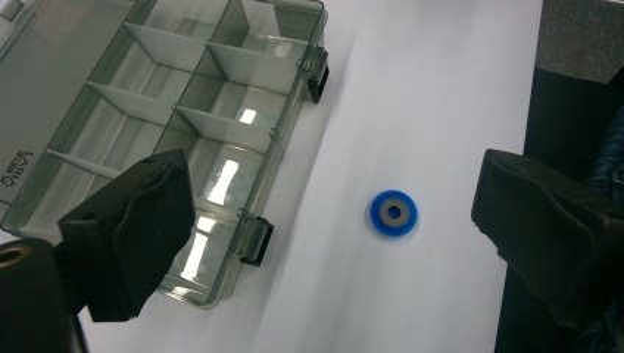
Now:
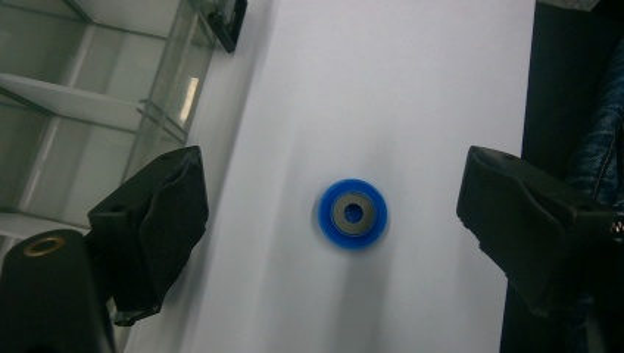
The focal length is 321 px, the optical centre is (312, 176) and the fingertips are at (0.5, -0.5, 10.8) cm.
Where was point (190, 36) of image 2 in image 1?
[297, 92]
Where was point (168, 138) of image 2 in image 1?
[277, 157]
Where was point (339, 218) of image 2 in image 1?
[384, 215]
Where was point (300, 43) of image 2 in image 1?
[362, 99]
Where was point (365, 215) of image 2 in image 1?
[402, 214]
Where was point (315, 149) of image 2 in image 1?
[369, 168]
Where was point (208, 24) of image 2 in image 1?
[307, 85]
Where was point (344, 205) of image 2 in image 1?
[388, 206]
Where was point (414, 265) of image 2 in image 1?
[437, 253]
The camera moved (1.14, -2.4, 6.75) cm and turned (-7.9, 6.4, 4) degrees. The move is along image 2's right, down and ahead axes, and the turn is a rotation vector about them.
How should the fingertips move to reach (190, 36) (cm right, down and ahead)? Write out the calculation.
Same point in image 1: (297, 92)
Lens distortion: small
Without the rotation = (297, 92) rotated by (7.9, -6.4, -4) degrees = (251, 44)
Disparity in x = 251 - 190 = 61 px
Pixels from centre = 251 - 312 = -61 px
Depth = (focal length * move right - pixels from centre * move ahead) / disparity = (321 * 1.14 - (-61) * 6.75) / 61 = (365.94 - (-411.75)) / 61 = 777.69 / 61 = 12.7 cm
Right of the camera = (x - centre x) * depth / focal length = (190 - 312) * 12.7 / 321 = -4.8 cm
Down from the camera = (y - centre y) * depth / focal length = (36 - 176) * 12.7 / 321 = -5.5 cm
From the fingertips = (right, down, depth) - fingertips = (-4.8, -5.5, 12.7) - (0.5, -0.5, 10.8) = (-5.3, -5.0, 1.9) cm
Is that point where the fingertips would close? no
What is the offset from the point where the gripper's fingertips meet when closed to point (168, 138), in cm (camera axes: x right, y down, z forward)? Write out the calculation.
Same point in image 1: (277, 157)
Lens distortion: small
Without the rotation = (277, 157) rotated by (7.9, -6.4, -4) degrees = (236, 115)
Disparity in x = 236 - 168 = 68 px
Pixels from centre = 236 - 312 = -76 px
Depth = (focal length * move right - pixels from centre * move ahead) / disparity = (321 * 1.14 - (-76) * 6.75) / 68 = (365.94 - (-513)) / 68 = 878.94 / 68 = 12.9 cm
Right of the camera = (x - centre x) * depth / focal length = (168 - 312) * 12.9 / 321 = -5.8 cm
Down from the camera = (y - centre y) * depth / focal length = (138 - 176) * 12.9 / 321 = -1.5 cm
From the fingertips = (right, down, depth) - fingertips = (-5.8, -1.5, 12.9) - (0.5, -0.5, 10.8) = (-6.3, -1.0, 2.1) cm
Is that point where the fingertips would close? no
